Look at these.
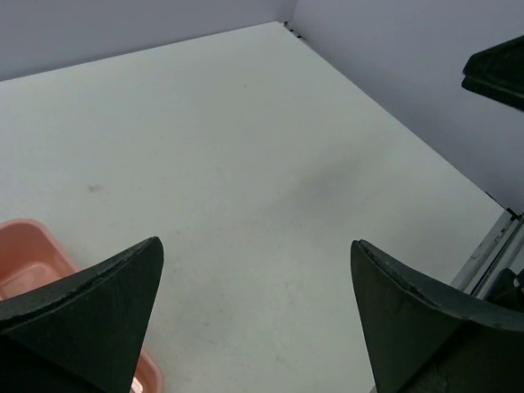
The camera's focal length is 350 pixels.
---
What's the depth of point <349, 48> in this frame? 34.1 inches.
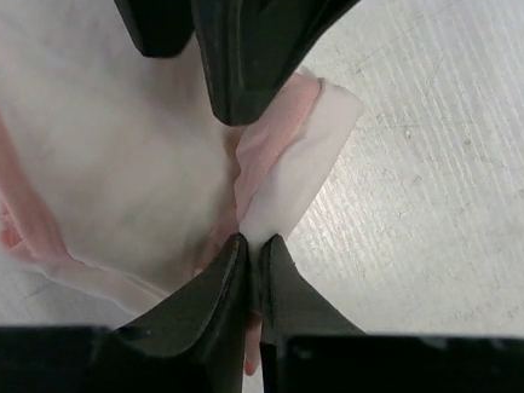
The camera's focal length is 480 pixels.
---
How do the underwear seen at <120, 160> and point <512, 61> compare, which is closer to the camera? The underwear seen at <120, 160>.
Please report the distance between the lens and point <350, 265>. 6.8 inches.
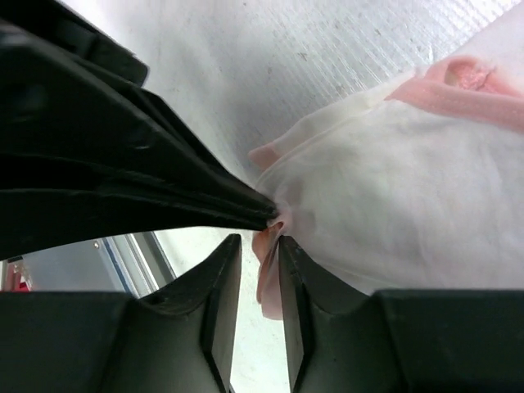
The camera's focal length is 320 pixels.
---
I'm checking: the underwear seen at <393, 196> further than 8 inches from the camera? No.
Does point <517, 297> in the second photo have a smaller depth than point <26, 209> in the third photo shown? No.
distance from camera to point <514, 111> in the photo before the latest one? 7.4 inches.
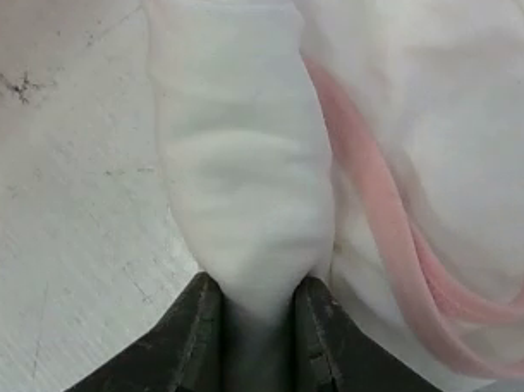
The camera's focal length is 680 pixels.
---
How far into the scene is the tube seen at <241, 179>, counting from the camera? 5.2 inches.
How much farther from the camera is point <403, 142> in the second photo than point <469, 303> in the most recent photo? 1.8 inches.
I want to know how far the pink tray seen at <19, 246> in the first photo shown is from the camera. 14.9 inches.
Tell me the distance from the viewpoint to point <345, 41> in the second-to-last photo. 5.1 inches.
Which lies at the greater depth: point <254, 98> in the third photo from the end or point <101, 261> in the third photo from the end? Point <101, 261> in the third photo from the end.
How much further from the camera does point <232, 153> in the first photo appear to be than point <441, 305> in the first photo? 20.7 inches.
